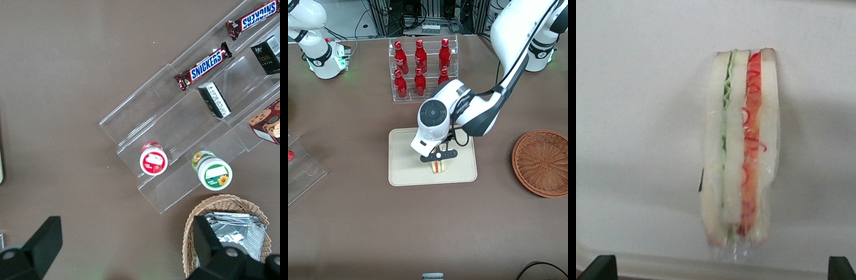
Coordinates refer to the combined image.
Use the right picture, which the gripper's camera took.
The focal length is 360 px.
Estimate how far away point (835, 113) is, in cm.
29.2
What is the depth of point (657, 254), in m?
0.341
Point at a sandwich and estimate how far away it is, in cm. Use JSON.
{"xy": [741, 151], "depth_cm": 22.2}
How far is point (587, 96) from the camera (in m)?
0.297
